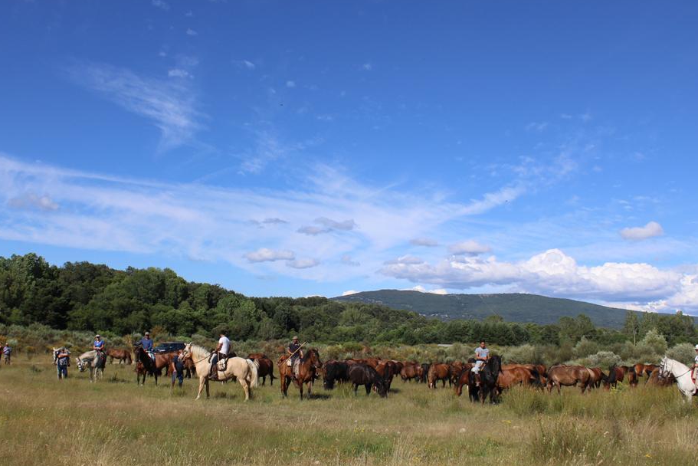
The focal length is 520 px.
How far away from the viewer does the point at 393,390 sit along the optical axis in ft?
78.6

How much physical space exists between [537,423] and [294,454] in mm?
4817

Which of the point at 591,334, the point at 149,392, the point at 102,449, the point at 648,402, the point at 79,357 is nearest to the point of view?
the point at 102,449

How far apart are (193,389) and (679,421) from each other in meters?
16.2

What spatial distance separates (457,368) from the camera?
84.9 feet

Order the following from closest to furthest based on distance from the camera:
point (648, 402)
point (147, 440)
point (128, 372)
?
point (147, 440) < point (648, 402) < point (128, 372)

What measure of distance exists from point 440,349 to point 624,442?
42.6m

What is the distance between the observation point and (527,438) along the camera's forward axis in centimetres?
980

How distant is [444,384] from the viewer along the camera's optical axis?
1111 inches

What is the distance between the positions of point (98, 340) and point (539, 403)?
59.1ft

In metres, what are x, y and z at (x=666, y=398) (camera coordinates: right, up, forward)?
(8.91, -4.67, 14.95)

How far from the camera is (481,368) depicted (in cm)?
1914

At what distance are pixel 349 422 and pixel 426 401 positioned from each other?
6.51 metres

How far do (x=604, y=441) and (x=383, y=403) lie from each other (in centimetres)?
1028

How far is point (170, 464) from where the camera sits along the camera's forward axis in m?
7.08

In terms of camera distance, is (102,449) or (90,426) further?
(90,426)

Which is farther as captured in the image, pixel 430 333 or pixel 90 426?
pixel 430 333

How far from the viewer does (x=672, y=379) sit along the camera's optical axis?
19324mm

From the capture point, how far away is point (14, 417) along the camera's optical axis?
10.00 meters

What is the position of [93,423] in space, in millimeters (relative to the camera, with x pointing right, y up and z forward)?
(-4915, -3663, 9592)

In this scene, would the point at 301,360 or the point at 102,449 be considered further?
the point at 301,360

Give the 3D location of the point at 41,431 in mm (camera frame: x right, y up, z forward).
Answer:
(-5316, -3445, 8587)

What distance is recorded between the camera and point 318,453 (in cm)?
874
